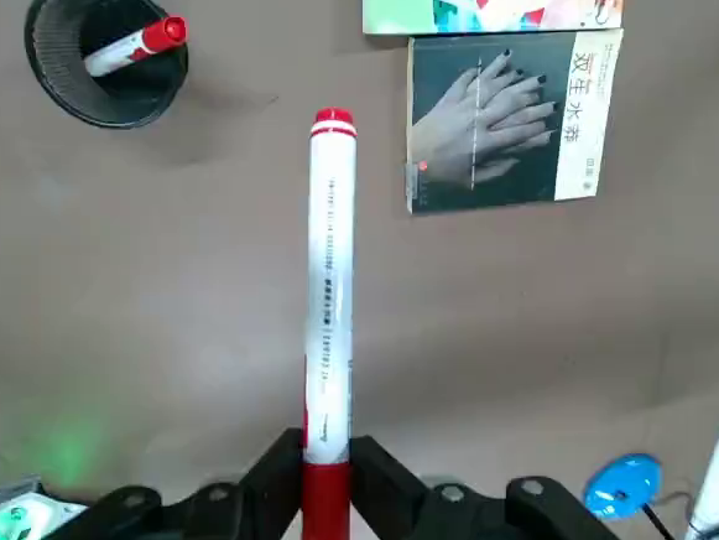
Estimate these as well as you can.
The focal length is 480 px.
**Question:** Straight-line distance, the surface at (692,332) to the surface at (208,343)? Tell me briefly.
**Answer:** My estimate is 66.5cm.

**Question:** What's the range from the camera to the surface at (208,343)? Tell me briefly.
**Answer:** 52.2cm or so.

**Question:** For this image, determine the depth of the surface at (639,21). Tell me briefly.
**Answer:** The surface at (639,21) sits about 47.2cm away.

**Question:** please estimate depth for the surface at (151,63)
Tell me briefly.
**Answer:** The surface at (151,63) sits about 38.8cm away.

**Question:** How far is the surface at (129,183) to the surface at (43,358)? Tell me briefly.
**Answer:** It's about 21.2cm.

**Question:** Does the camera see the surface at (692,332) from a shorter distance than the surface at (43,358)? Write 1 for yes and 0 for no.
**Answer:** 0

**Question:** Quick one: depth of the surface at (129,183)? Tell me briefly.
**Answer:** Maybe 43.5cm.

